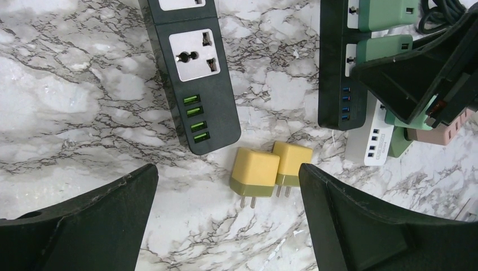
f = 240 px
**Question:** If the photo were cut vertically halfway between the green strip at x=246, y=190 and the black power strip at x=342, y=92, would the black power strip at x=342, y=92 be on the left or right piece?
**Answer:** right

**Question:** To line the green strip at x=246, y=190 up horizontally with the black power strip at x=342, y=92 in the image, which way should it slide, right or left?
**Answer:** right

